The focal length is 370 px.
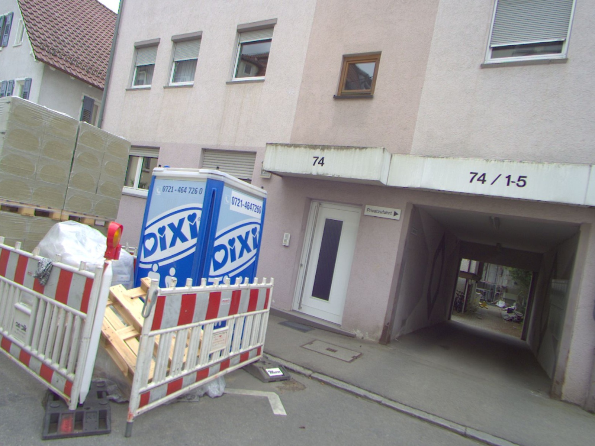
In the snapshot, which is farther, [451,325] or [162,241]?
[451,325]

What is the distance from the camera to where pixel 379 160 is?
18.9 ft

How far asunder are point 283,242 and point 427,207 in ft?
8.99

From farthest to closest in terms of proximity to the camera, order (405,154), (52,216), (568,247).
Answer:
1. (568,247)
2. (405,154)
3. (52,216)

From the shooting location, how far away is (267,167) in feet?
22.3

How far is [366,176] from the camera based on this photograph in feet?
19.2

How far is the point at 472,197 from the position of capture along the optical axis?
5.73 m

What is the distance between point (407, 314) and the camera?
24.3 ft

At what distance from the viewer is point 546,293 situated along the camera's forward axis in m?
9.95

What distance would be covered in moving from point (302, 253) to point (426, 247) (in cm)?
297

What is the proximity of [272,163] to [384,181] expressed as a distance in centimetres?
208

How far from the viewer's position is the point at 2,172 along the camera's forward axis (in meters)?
4.27

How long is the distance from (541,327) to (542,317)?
271mm

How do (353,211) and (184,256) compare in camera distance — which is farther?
(353,211)

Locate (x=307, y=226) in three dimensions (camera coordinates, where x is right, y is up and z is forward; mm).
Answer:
(200, -74, 7228)

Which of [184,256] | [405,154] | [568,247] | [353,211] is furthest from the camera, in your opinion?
[568,247]

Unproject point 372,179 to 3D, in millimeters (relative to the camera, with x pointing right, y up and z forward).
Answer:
(1170, 654, 5808)

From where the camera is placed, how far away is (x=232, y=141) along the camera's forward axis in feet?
26.8

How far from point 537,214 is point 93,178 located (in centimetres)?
634

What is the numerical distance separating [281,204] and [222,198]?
3.18 metres

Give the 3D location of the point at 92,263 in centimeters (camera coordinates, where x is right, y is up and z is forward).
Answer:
(-229, -44, 400)

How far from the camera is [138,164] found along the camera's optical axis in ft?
32.6

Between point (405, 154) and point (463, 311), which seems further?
point (463, 311)
